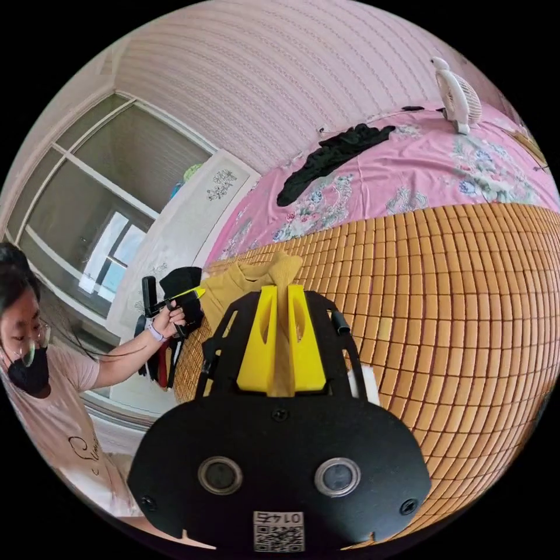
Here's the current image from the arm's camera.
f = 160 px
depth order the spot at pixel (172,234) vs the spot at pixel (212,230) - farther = The spot at pixel (212,230).
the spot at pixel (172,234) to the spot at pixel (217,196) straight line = 510 mm.
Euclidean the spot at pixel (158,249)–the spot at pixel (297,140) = 1392 mm.
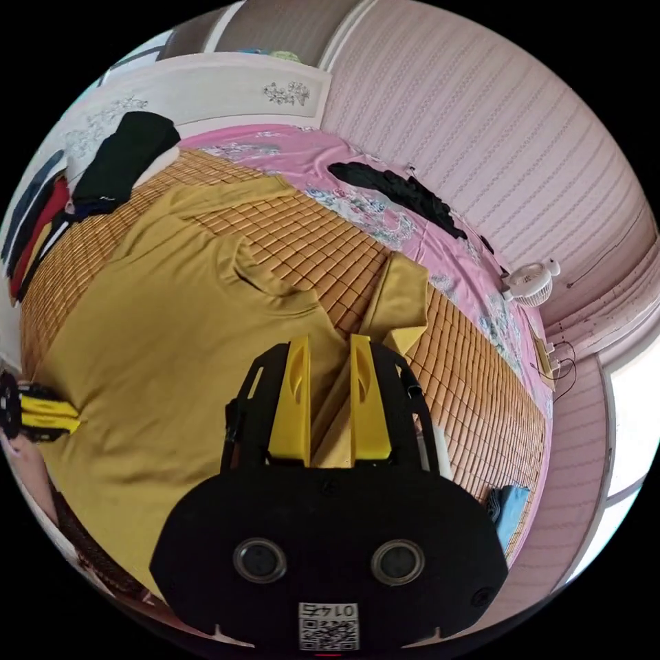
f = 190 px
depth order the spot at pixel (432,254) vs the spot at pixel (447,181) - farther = The spot at pixel (447,181).
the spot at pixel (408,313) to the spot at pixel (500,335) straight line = 414 mm.
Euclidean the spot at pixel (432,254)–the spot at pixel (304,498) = 635 mm.
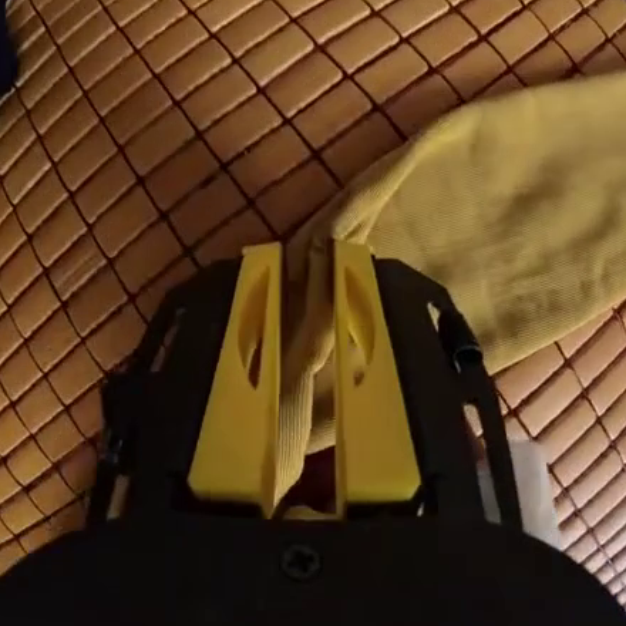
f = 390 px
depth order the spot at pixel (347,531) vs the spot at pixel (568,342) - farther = The spot at pixel (568,342).
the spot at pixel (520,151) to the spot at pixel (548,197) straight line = 27 mm.
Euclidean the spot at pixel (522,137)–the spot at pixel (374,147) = 77 mm.
